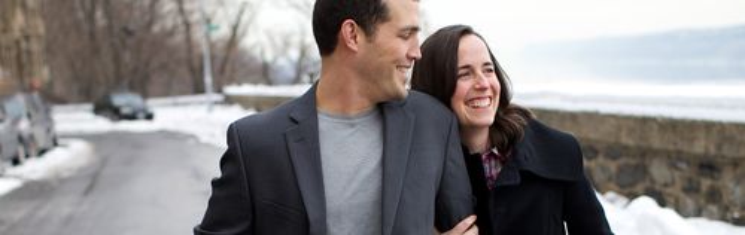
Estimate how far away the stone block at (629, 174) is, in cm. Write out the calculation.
Endpoints: (616, 175), (646, 175)
Physical span ≈ 26.5 cm
Span in pixels = 646 - 616 = 30 px
Focal length ≈ 850 px
Distance from the camera = focal length * physical span / span in pixels = 850 * 26.5 / 30 = 750.8 cm
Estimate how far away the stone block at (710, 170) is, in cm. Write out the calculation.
Endpoints: (697, 169), (721, 169)
Physical span ≈ 17.3 cm
Span in pixels = 721 - 697 = 24 px
Distance from the camera = focal length * physical span / span in pixels = 850 * 17.3 / 24 = 612.7 cm
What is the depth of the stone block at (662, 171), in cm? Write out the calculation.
Endpoints: (655, 158), (668, 183)
Physical span ≈ 22.9 cm
Span in pixels = sqrt((668 - 655)^2 + (183 - 158)^2) = 28 px
Distance from the camera = focal length * physical span / span in pixels = 850 * 22.9 / 28 = 695.2 cm
